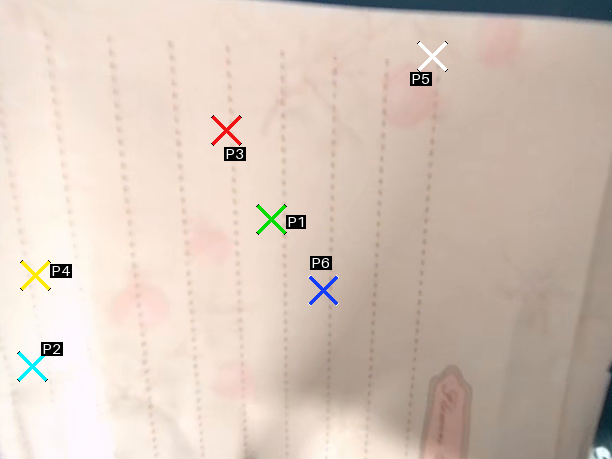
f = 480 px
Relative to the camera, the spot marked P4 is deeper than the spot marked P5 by two centimetres.
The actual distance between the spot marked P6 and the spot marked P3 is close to three centimetres.
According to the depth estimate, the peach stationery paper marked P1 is eight centimetres from the camera.
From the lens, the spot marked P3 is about eight centimetres away.
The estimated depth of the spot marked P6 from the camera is eight centimetres.
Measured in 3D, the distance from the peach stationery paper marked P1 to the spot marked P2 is five centimetres.
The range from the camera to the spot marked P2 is ten centimetres.
